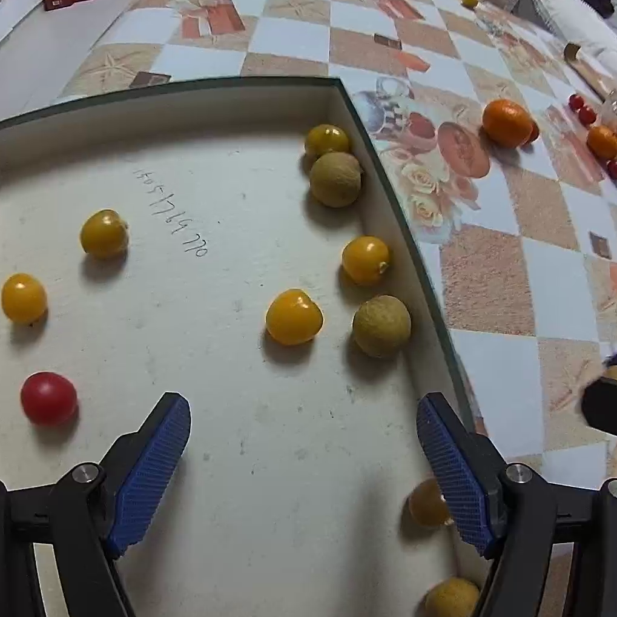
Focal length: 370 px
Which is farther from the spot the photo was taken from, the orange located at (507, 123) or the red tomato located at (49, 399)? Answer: orange
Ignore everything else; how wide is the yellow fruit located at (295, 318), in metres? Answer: 0.021
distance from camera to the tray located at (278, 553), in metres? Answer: 0.124
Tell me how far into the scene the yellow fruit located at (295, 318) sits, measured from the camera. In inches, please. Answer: 5.6
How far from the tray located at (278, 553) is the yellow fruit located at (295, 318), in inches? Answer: 3.8
